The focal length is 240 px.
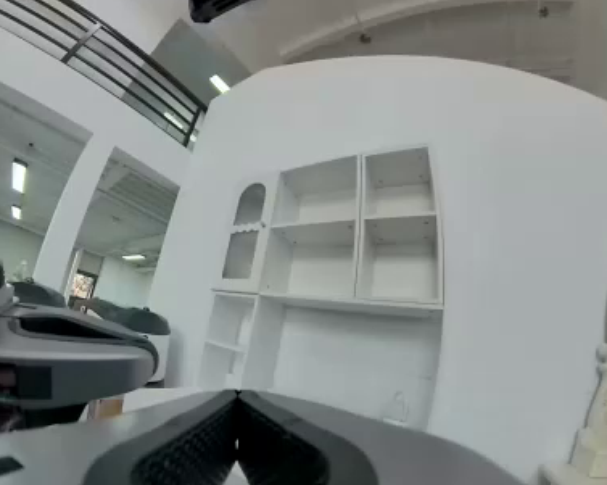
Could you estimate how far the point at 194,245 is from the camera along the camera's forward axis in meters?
1.80

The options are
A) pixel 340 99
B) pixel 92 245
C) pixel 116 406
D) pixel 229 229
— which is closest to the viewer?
pixel 116 406

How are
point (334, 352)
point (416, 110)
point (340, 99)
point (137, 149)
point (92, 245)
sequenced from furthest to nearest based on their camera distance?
1. point (92, 245)
2. point (137, 149)
3. point (340, 99)
4. point (416, 110)
5. point (334, 352)

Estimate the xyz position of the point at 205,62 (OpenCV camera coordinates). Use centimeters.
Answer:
(-138.3, -294.9, 328.6)

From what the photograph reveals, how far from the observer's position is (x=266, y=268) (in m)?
1.08

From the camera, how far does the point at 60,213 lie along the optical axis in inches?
48.41

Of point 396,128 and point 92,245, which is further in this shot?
point 92,245

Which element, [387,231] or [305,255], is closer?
[387,231]

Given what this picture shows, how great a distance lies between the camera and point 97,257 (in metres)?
5.23

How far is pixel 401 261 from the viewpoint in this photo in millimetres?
1080

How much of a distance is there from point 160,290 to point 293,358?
4.506 ft

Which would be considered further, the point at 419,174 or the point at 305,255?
the point at 305,255

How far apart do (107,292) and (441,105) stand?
24.115ft

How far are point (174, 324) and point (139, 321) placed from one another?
19.57 inches

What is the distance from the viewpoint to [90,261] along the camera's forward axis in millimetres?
5039

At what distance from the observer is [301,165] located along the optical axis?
3.987 feet

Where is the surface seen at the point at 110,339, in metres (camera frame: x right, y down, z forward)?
(-0.104, 0.051, 0.098)

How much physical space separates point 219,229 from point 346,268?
1.02 m

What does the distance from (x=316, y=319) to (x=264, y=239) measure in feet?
1.50

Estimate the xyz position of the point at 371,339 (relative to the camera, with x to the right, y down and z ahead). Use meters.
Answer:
(0.305, 0.406, 1.014)

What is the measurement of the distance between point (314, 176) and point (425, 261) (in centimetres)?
66.6

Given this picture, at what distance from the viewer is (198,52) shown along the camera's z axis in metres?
3.18

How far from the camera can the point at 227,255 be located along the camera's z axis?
3.904ft
